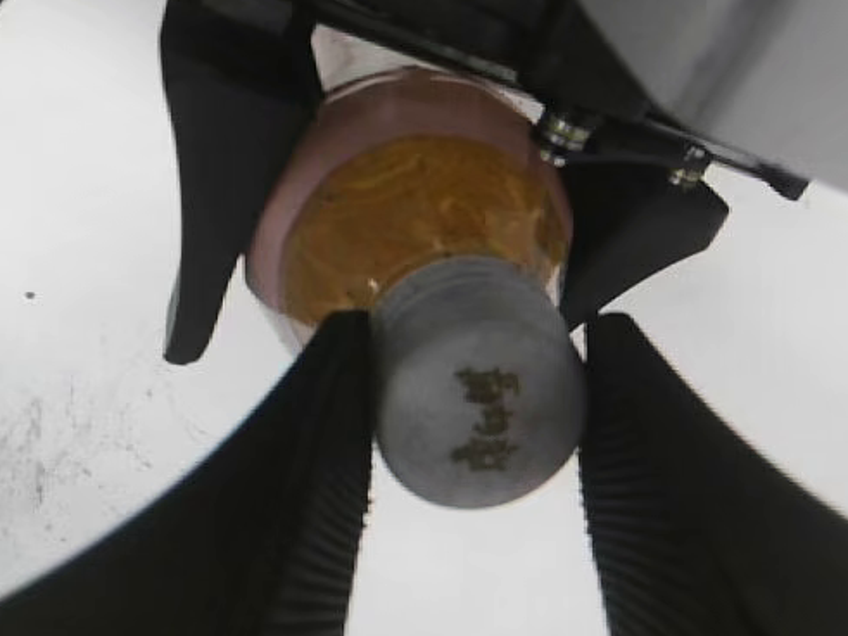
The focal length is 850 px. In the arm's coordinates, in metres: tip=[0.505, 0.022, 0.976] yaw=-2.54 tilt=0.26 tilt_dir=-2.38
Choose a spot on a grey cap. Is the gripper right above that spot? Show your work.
Grey cap: pixel (479, 365)
Going straight down, the gripper lands at: (481, 382)
Offset right in the image ≈ -0.005 m
Offset up in the image ≈ 0.013 m
Image right, in the arm's axes = (cos(yaw), sin(yaw)) = (cos(-2.54), sin(-2.54)) = (-0.824, -0.566)
Image up, in the arm's axes = (-sin(yaw), cos(yaw)) = (0.566, -0.824)
Move = offset right × image right + offset up × image up = -0.005 × (-0.824, -0.566) + 0.013 × (0.566, -0.824) = (0.011, -0.008) m
New position = tip + move = (0.505, 0.022) + (0.011, -0.008) = (0.516, 0.014) m
Distance to move = √(0.011² + (-0.008)²) = 0.014 m
Lined up (within 0.02 m)? 0.014 < 0.02, so yes
